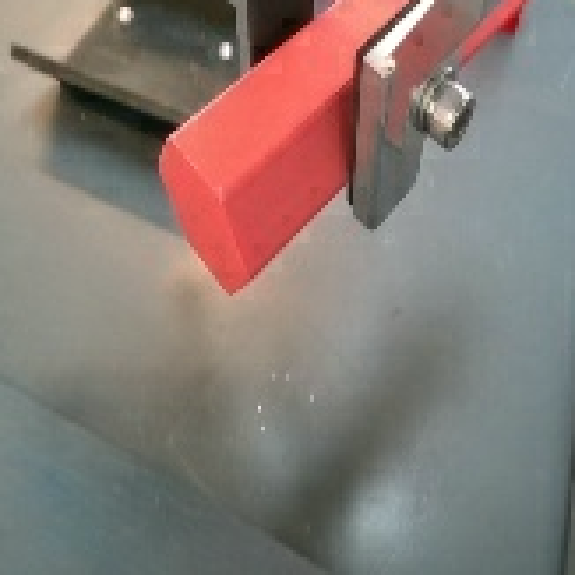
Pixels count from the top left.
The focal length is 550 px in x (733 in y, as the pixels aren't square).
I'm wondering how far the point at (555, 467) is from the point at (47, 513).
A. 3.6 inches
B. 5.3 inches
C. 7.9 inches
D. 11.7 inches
C
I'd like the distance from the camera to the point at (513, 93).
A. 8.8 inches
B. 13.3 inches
B
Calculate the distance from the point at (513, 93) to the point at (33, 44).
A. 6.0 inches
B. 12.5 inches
B
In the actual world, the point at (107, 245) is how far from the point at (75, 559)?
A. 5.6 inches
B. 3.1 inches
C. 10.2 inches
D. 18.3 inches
A
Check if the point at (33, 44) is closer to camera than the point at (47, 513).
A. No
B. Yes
A
